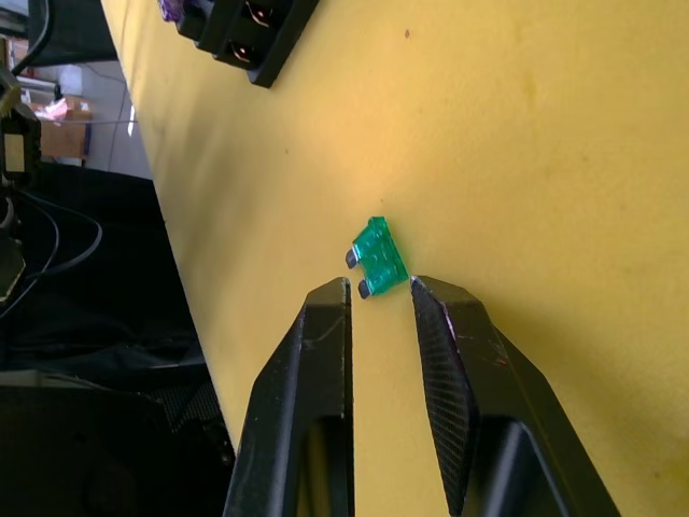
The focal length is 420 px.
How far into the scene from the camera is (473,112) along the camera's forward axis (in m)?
0.09

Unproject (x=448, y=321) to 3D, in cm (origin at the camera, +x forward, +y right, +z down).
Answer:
(7.8, 1.9, 1.2)

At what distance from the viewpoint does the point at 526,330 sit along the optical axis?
3.31 inches

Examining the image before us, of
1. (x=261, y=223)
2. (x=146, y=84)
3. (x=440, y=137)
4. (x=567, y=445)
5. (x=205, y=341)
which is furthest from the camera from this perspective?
(x=146, y=84)

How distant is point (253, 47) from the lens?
0.478 feet

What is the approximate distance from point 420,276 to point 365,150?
0.135 ft

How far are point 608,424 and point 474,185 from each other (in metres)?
0.05

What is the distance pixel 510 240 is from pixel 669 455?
4.3cm

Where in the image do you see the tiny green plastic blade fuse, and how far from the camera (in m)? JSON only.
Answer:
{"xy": [380, 257], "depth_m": 0.113}

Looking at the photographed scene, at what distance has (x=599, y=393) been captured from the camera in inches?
2.92

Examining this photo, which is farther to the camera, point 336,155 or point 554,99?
point 336,155

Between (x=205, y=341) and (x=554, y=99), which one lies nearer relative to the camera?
(x=554, y=99)

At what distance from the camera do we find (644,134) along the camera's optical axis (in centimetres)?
6.8

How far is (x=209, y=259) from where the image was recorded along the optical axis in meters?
0.22

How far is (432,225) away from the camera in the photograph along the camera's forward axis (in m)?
0.10

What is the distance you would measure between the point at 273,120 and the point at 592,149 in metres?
0.12

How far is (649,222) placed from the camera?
68mm

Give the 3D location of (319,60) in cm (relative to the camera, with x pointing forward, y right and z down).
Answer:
(13.8, -0.9, -6.4)
